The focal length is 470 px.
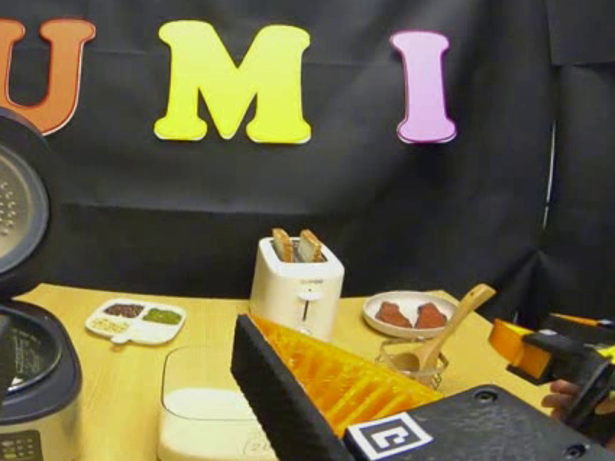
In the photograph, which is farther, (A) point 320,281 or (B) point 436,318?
(B) point 436,318

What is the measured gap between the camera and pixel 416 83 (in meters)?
0.980

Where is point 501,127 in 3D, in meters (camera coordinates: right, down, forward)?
(0.480, -0.235, 1.021)

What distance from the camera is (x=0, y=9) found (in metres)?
0.694

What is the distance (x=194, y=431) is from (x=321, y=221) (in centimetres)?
67.6

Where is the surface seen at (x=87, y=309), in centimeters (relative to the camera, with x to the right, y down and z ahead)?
(-37.3, 17.7, 75.1)

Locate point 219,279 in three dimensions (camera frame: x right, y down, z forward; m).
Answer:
(-0.183, 0.122, 0.983)

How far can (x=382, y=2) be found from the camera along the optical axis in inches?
36.20

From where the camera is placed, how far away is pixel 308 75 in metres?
0.924

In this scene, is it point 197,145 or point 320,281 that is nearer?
point 320,281

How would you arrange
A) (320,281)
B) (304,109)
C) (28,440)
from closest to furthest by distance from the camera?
(28,440) < (320,281) < (304,109)

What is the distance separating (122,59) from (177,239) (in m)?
0.439

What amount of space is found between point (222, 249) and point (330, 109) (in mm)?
404

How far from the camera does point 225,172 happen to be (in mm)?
927

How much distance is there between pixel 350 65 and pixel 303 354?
0.920 m

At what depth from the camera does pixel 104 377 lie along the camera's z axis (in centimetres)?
56.1

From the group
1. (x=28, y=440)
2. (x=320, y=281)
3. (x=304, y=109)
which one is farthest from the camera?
(x=304, y=109)

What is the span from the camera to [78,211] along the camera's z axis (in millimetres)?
860

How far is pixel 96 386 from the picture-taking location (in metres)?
0.537

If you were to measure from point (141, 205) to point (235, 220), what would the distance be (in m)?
0.198

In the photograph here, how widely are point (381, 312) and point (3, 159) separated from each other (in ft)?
2.321

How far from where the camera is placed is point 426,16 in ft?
3.133

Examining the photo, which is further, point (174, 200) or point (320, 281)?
point (174, 200)
